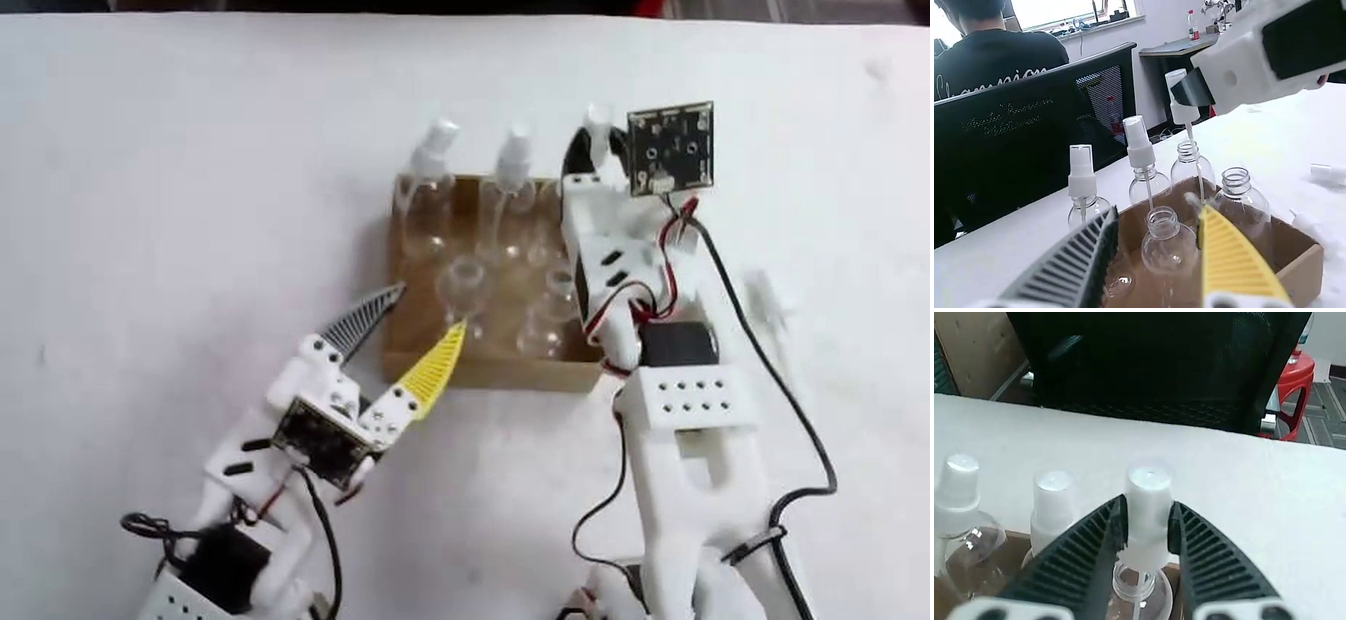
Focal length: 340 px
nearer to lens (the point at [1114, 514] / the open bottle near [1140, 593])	point at [1114, 514]
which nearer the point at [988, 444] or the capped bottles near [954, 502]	capped bottles near [954, 502]
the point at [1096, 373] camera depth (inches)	24.2
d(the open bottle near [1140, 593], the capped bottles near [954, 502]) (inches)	4.1
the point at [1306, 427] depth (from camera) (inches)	67.2
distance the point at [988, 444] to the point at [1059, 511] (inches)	12.1
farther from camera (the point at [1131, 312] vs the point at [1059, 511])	point at [1131, 312]
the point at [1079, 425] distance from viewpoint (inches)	18.4
